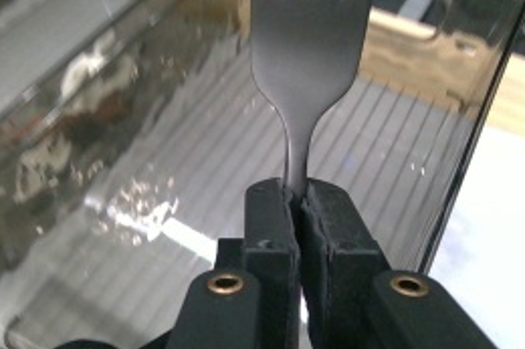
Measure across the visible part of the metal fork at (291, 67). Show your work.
Physical span ≈ 2.1 cm
Endpoints: (252, 66), (355, 70)
Span in pixels = sqrt((355 - 252)^2 + (70 - 66)^2) = 103 px
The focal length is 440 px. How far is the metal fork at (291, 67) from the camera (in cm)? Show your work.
Depth = focal length * physical span / span in pixels = 440 * 2.1 / 103 = 9.0 cm
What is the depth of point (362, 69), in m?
0.285
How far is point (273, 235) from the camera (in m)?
0.080
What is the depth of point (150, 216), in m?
0.236
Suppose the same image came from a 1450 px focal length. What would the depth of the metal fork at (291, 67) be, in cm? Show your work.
Depth = focal length * physical span / span in pixels = 1450 * 2.1 / 103 = 29.6 cm
